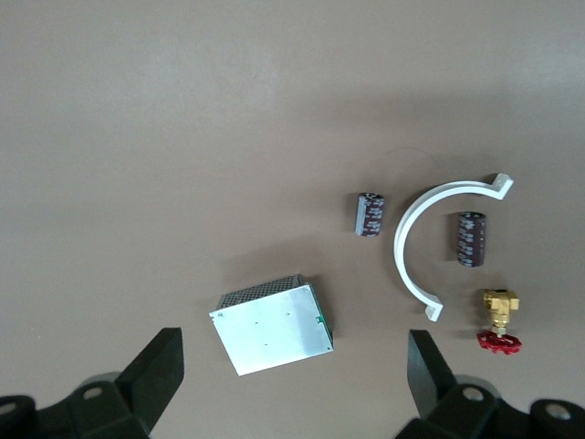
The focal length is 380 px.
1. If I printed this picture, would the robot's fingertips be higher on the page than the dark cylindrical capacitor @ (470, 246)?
no
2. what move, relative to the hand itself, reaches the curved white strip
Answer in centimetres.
right 21.4 centimeters; up 5.5 centimeters; forward 27.8 centimeters
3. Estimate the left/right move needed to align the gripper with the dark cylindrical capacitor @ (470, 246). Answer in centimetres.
right 18.9 centimeters
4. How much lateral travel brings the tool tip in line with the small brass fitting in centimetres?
right 23.8 centimeters
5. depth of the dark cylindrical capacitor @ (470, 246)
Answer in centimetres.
45.1 centimeters
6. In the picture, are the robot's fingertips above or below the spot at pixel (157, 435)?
above
